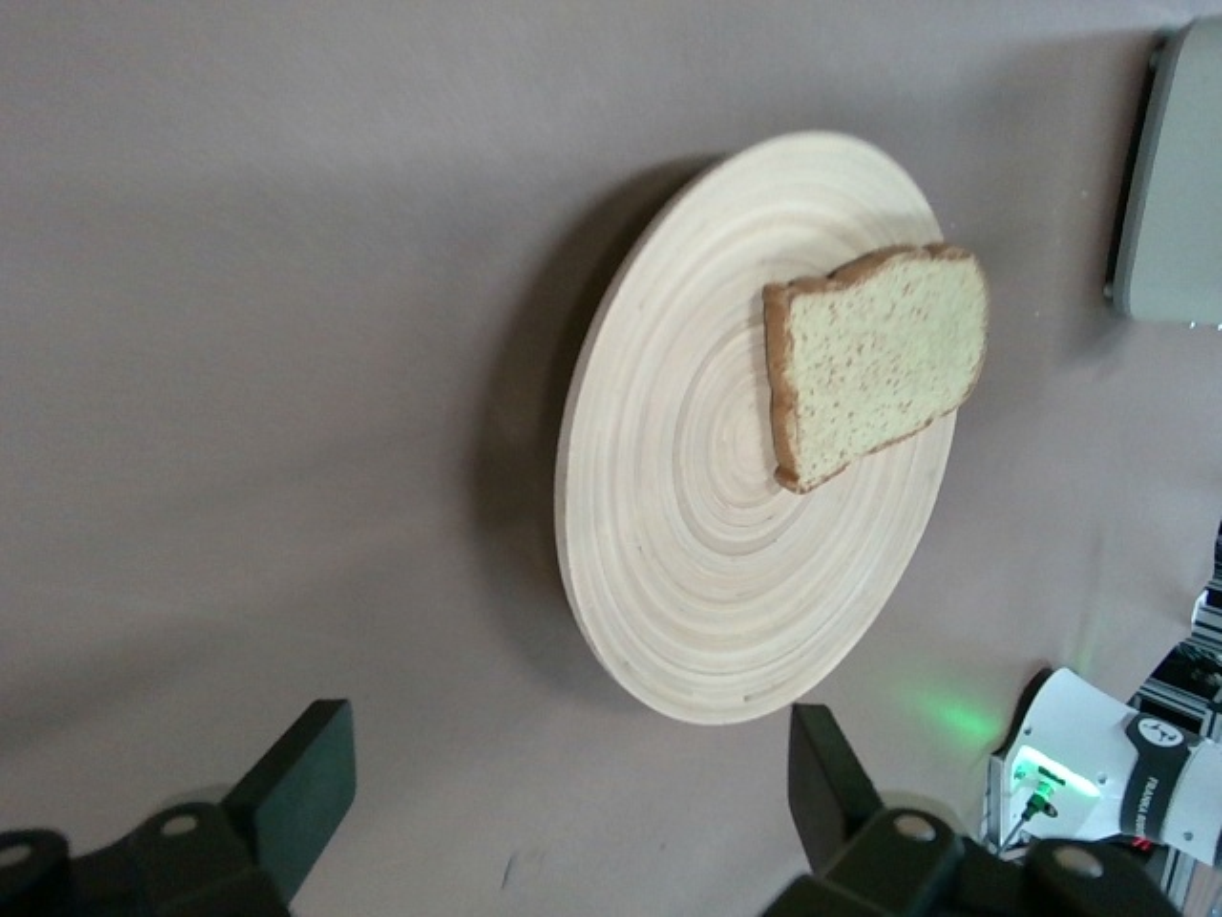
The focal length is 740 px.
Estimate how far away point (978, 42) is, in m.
0.468
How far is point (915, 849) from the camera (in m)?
0.100
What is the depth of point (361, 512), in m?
0.283
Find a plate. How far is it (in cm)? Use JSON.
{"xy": [718, 587], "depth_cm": 40.1}
